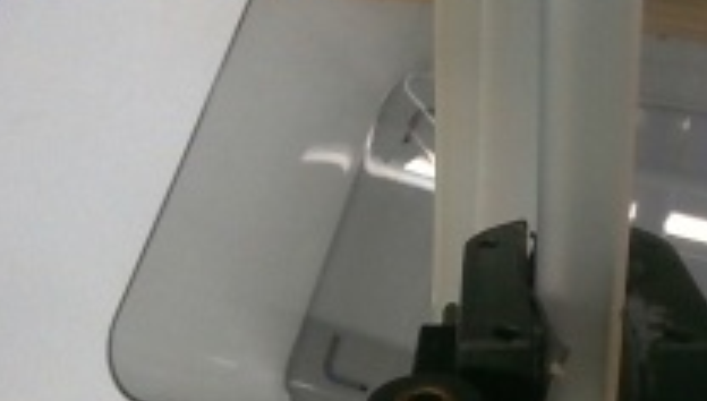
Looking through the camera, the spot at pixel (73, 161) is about 42.7 cm away.
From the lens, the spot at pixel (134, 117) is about 41.8 cm away.
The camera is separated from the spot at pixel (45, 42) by 47.1 cm.
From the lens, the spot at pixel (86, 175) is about 41.8 cm away.
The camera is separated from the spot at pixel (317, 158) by 31.5 cm.
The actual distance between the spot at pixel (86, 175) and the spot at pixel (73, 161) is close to 1.5 cm.
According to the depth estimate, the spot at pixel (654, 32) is 30.1 cm from the camera.
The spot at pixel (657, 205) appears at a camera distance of 27.5 cm.
